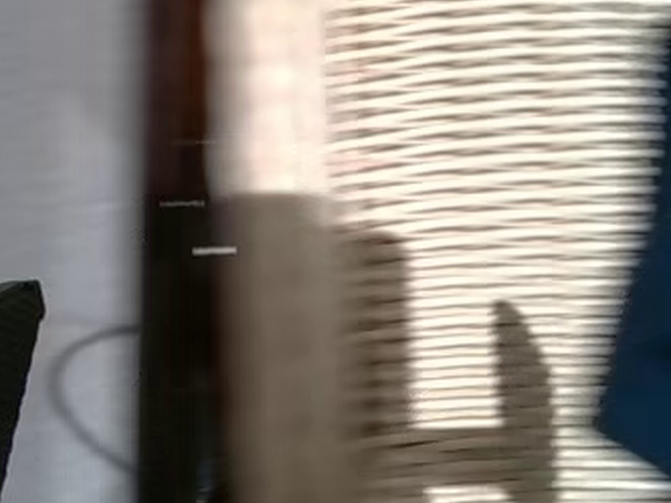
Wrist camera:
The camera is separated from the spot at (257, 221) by 6 inches.
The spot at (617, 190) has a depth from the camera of 9 inches.
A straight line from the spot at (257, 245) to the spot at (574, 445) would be 4 inches long.
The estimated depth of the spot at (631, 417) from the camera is 8 inches.
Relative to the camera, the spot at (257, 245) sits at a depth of 6 inches.
